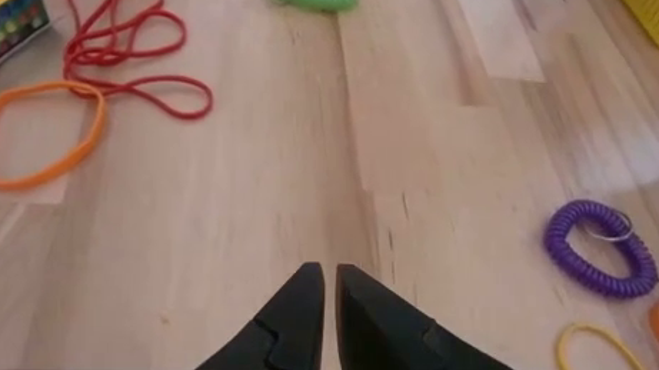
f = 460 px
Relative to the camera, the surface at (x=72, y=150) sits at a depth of 21 cm.
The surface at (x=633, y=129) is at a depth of 30 cm.
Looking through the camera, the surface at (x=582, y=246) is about 24 cm away.
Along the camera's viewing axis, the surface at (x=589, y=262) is 24 cm out.
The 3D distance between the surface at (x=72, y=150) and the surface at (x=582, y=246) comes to 25 cm.
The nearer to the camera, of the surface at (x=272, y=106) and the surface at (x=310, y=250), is the surface at (x=310, y=250).
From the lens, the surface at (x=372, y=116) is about 26 cm away.
